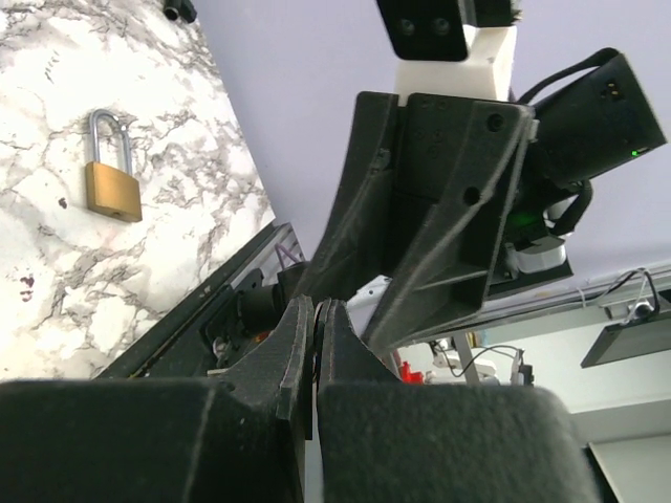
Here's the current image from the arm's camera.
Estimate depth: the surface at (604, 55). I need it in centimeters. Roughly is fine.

23 centimeters

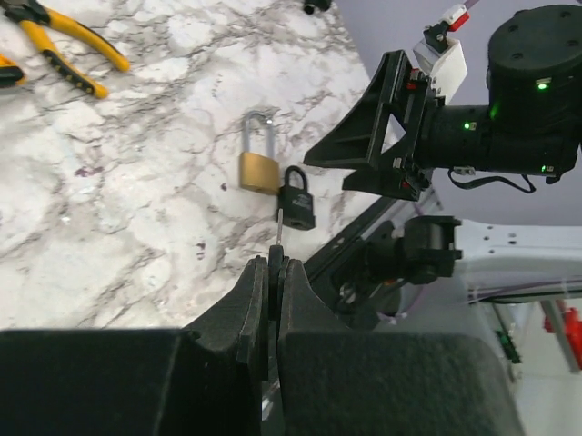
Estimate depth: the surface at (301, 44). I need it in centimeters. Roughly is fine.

59 centimeters

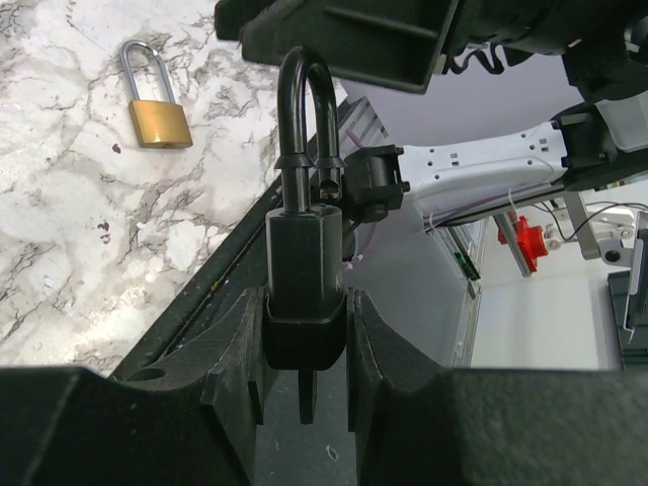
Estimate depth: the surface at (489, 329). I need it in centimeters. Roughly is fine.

267 centimeters

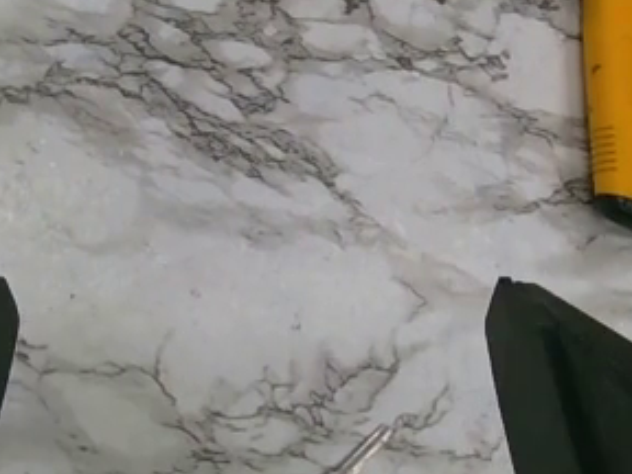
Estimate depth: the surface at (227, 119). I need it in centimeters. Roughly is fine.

33 centimeters

